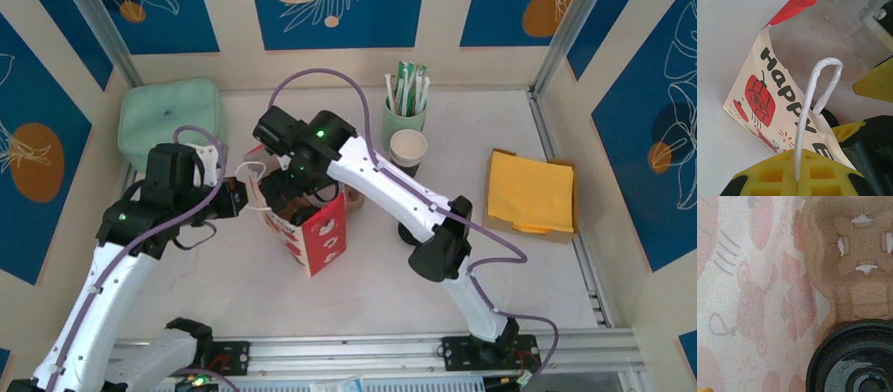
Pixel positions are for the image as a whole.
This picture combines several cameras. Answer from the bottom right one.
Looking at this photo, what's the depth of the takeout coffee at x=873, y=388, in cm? 17 centimetres or so.
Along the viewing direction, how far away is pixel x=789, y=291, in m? Estimated at 0.21 metres.
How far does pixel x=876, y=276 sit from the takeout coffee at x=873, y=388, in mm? Roughly 112 millimetres in a straight line.
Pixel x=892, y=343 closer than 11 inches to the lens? yep
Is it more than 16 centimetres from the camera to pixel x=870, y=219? yep
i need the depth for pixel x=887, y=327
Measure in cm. I'd say 17 centimetres.
